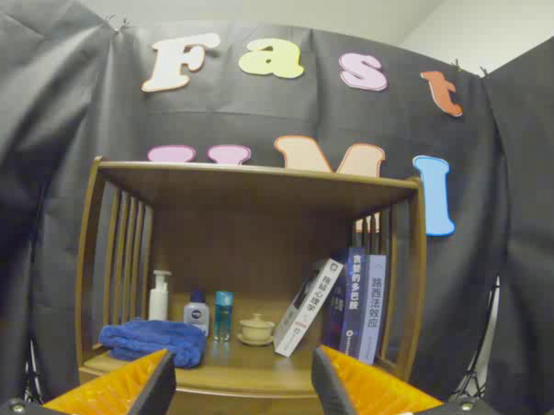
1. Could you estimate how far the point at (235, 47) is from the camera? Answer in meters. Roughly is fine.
1.03 m
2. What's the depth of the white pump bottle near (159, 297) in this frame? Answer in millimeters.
625 mm
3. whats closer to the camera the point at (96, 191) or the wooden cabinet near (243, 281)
the point at (96, 191)
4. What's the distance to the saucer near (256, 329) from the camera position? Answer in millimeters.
607 mm
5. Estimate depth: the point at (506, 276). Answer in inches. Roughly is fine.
35 in
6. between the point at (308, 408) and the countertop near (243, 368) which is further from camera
the countertop near (243, 368)
